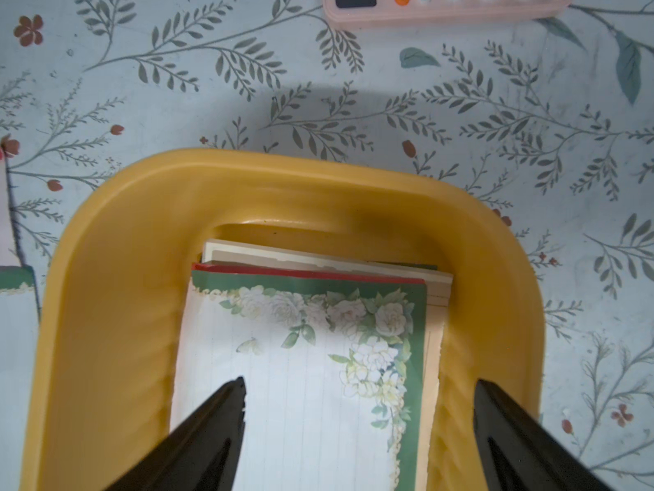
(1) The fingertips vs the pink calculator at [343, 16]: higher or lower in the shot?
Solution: lower
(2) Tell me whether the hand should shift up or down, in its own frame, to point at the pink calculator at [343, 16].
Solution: up
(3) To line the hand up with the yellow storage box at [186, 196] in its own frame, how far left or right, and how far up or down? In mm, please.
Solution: left by 72 millimetres / up by 52 millimetres
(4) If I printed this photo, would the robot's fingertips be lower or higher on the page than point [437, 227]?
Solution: lower
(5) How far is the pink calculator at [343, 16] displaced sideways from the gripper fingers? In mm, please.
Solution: left by 12 millimetres
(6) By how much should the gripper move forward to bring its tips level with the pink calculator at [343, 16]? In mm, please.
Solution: ~114 millimetres
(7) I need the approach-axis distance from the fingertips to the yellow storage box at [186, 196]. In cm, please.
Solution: ~4.4 centimetres
